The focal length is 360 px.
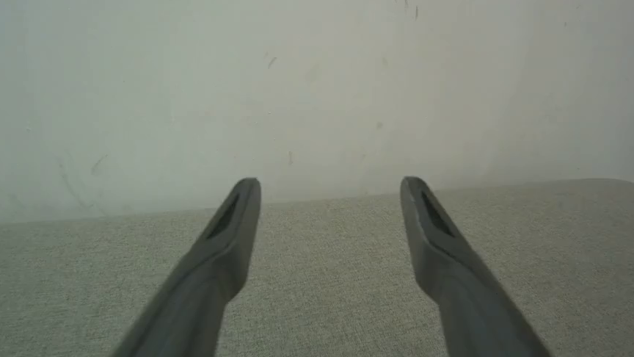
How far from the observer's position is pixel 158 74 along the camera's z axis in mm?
401

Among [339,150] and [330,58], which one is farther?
[339,150]

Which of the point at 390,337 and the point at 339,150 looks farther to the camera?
the point at 339,150

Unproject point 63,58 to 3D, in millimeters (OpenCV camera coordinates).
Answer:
(-261, -123, 371)

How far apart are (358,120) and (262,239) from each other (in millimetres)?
244

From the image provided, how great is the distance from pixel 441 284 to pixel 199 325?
0.154 feet

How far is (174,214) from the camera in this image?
1.142 ft

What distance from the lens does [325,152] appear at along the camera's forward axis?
1.643 feet

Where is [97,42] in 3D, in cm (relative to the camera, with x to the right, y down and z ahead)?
(-22.6, -14.0, 37.0)

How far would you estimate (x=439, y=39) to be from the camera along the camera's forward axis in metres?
0.454

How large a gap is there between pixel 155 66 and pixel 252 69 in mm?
104

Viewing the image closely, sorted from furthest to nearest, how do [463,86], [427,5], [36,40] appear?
[463,86], [427,5], [36,40]

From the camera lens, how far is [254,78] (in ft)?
1.399

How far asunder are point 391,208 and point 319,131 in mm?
173

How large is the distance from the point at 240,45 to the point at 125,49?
0.118m

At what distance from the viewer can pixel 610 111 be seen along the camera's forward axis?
60.0cm

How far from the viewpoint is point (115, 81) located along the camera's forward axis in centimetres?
39.4

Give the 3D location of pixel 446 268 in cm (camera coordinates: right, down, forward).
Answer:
(2.6, 1.8, 7.4)

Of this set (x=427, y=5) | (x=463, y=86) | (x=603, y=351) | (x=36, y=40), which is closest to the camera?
(x=603, y=351)

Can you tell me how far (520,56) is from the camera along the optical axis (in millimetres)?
496

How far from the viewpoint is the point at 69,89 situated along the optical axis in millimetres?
388
